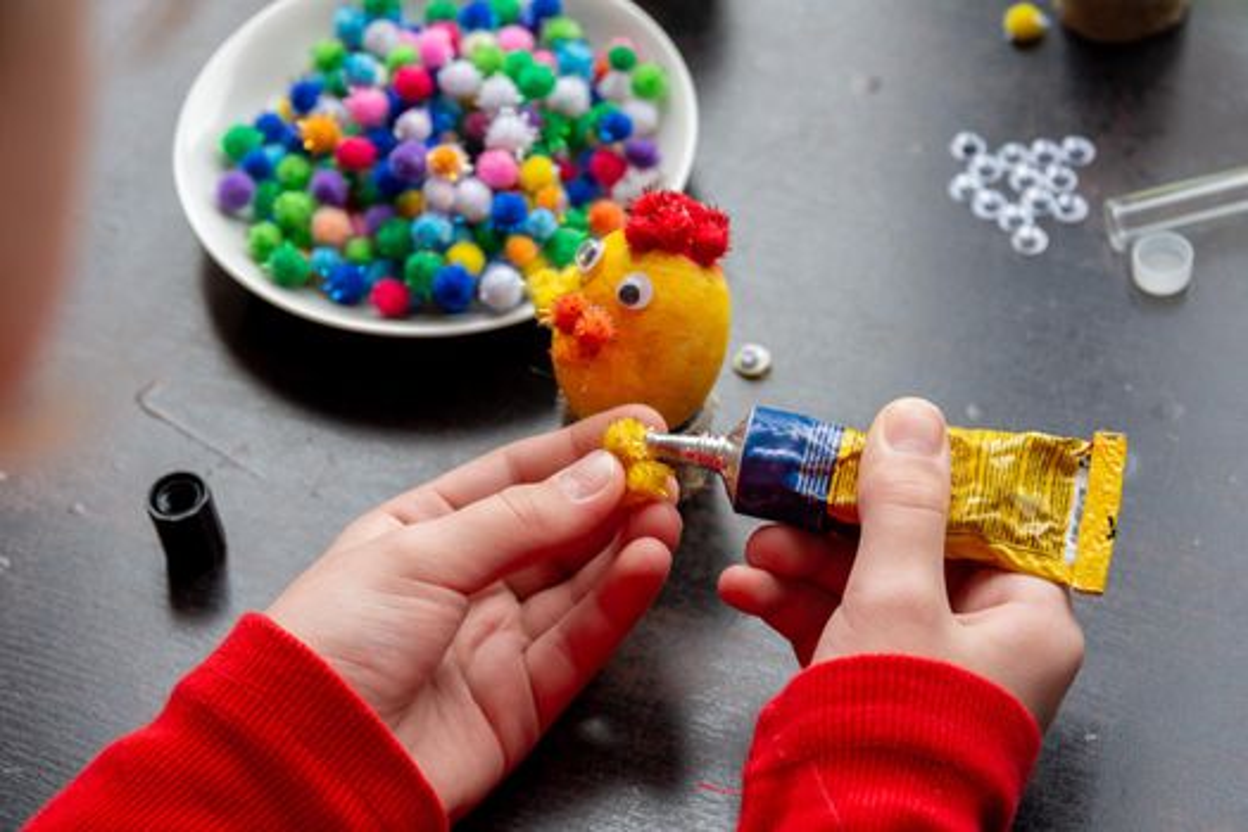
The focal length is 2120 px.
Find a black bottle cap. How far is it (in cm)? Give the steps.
Pixel: (186, 524)
Opposite edges: (169, 474), (200, 574)
Size in pixels = sqrt((200 - 169)^2 + (574 - 474)^2) = 105 px
Real size: about 2.8 cm
Distance = focal length * real size / size in pixels = 2120 * 2.8 / 105 = 56.5 cm
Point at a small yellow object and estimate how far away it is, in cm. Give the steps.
Pixel: (638, 462)
Opposite edges: (614, 421), (657, 498)
Size in pixels = sqrt((657 - 614)^2 + (498 - 421)^2) = 88 px
Real size: about 2.1 cm
Distance = focal length * real size / size in pixels = 2120 * 2.1 / 88 = 50.6 cm
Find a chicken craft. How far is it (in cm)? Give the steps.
Pixel: (640, 310)
Opposite edges: (590, 414), (690, 198)
Size in pixels = sqrt((690 - 590)^2 + (414 - 198)^2) = 238 px
Real size: about 5.9 cm
Distance = focal length * real size / size in pixels = 2120 * 5.9 / 238 = 52.6 cm
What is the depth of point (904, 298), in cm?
61.5
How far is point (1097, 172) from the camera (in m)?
0.64
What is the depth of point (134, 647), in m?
0.55
